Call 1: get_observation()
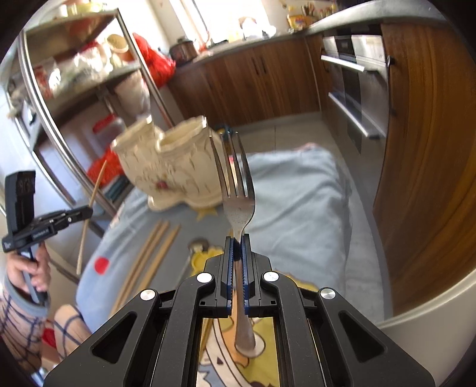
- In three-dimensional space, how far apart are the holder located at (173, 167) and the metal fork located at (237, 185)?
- 122mm
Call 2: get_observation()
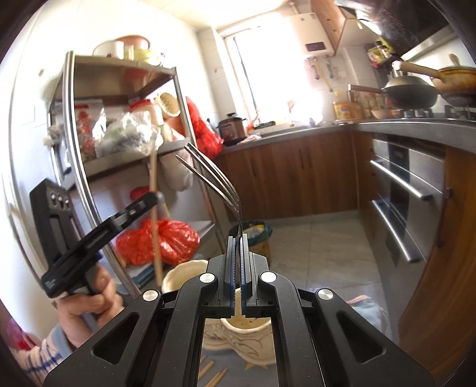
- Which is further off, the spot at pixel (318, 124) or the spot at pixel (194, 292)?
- The spot at pixel (318, 124)
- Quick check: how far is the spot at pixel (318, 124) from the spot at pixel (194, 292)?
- 1767mm
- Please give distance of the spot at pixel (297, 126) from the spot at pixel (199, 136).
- 907mm
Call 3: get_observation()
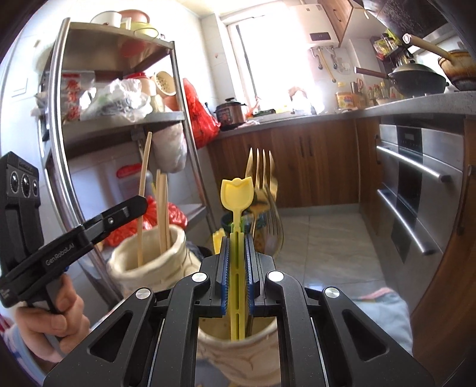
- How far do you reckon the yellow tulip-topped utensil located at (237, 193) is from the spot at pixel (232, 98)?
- 1645mm
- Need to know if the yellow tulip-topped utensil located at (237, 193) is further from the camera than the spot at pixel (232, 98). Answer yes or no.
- No
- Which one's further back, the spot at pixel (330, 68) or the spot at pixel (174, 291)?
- The spot at pixel (330, 68)
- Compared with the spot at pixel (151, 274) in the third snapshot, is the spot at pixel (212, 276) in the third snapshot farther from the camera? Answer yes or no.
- No
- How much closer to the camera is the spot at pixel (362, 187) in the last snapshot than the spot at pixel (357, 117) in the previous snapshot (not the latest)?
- 199mm
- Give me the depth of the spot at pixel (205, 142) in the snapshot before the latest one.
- 1335mm
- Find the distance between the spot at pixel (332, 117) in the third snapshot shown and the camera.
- 1091mm
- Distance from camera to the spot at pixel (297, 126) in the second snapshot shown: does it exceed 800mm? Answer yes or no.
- Yes
